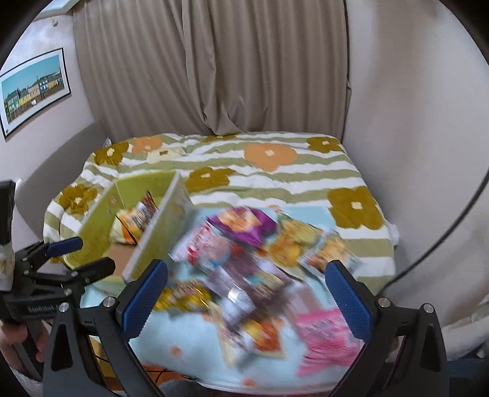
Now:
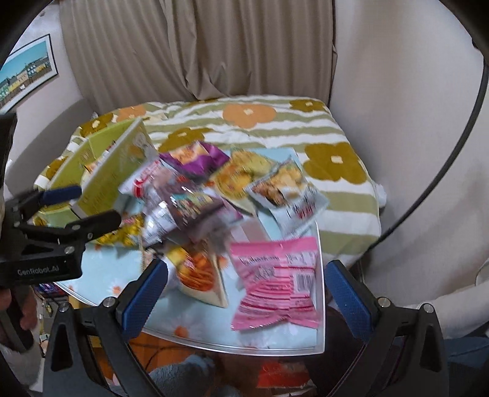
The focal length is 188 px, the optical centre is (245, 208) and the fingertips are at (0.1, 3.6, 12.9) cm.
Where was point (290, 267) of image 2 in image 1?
[343, 329]
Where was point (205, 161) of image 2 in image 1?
[259, 232]
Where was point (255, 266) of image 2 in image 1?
[318, 331]
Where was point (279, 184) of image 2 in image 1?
[327, 256]
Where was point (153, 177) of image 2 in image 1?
[210, 248]
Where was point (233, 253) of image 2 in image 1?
[298, 321]
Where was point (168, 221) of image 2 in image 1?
[248, 305]
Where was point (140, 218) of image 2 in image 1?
[202, 290]
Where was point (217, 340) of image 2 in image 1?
[283, 386]
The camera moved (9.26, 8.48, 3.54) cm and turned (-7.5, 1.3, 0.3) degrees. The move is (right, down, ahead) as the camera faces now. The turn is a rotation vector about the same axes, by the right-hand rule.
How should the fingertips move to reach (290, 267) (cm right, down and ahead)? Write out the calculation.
In image 1: (343, 329)
Lens distortion: too large to triangulate
Depth ≈ 20.3 cm
Right of the camera ≈ 5.1 cm
Down from the camera ≈ 6.7 cm
Offset = (right, down, depth) - fingertips = (5.1, 6.7, 20.3) - (0.1, 3.6, 12.9) = (5.0, 3.1, 7.4) cm
Would the fingertips close on that exact spot? no
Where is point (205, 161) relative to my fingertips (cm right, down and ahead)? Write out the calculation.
In image 1: (259, 232)
Lens distortion: small
Without the rotation = (259, 232) rotated by (7.5, -1.3, -0.3) degrees = (255, 207)
Disparity in x = 255 - 205 = 50 px
Pixels from centre = 255 - 245 = 10 px
Depth = (focal length · move right - pixels from centre · move ahead) / disparity = (188 · 9.26 - 10 · 3.54) / 50 = (1740.88 - 35.4) / 50 = 1705.48 / 50 = 34.1 cm
Right of the camera ≈ -7.5 cm
Down from the camera ≈ -8.9 cm
Offset = (right, down, depth) - fingertips = (-7.5, -8.9, 34.1) - (0.1, 3.6, 12.9) = (-7.6, -12.5, 21.2) cm
Would the fingertips close on that exact spot? no
